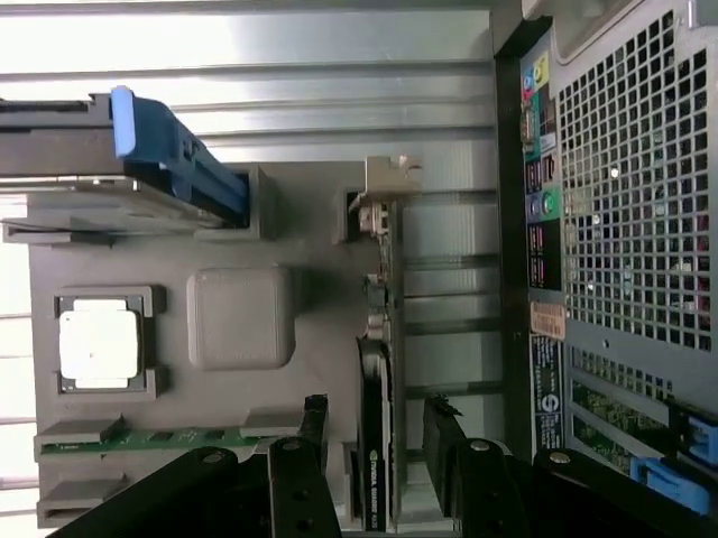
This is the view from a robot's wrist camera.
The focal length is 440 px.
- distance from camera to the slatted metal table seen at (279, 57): 10.5 in
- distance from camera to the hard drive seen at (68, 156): 4.3 in
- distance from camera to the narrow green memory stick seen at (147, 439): 9.7 in
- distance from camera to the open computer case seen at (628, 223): 6.6 in
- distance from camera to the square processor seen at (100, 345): 9.6 in
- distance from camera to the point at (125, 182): 4.5 in
